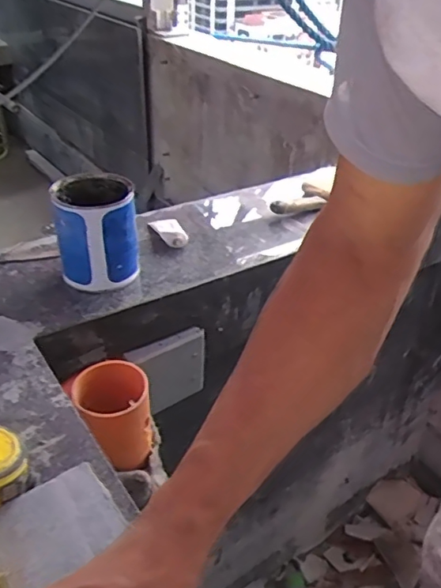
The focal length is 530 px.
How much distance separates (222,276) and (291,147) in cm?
123.8

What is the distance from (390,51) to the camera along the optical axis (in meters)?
0.146

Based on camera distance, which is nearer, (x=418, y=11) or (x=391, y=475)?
(x=418, y=11)

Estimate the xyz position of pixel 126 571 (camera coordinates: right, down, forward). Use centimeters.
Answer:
(-5.1, 15.2, 29.4)

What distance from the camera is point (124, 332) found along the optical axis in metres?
0.692

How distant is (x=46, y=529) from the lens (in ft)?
1.330

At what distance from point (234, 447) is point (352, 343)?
106 mm

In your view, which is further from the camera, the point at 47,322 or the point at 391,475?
the point at 391,475

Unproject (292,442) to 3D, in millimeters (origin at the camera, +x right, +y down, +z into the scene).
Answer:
(48, 98, 350)

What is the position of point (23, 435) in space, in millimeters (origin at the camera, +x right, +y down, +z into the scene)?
(-184, 133, 504)

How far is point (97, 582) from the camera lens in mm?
292

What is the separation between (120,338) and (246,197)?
0.415 metres

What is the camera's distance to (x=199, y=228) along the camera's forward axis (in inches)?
33.33

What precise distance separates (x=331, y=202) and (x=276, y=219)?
0.519m

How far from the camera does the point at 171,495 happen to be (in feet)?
1.071

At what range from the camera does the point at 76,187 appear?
2.311 feet

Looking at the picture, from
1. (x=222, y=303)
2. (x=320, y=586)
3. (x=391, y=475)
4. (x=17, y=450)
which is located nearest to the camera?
(x=17, y=450)

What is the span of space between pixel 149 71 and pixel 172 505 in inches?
100.77

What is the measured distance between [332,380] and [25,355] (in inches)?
14.75

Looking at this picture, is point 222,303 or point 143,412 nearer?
point 143,412

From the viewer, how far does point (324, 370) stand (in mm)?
353

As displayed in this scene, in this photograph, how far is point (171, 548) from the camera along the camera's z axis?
0.992ft

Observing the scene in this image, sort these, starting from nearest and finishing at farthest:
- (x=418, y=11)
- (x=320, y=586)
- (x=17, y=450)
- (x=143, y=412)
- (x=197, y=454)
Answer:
1. (x=418, y=11)
2. (x=197, y=454)
3. (x=17, y=450)
4. (x=143, y=412)
5. (x=320, y=586)
